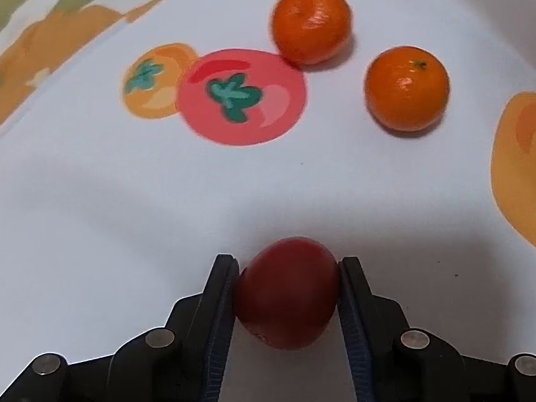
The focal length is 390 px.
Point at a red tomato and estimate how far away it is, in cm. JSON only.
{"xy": [288, 290], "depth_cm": 10.2}
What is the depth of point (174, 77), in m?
0.183
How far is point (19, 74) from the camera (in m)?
0.432
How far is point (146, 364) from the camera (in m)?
0.066
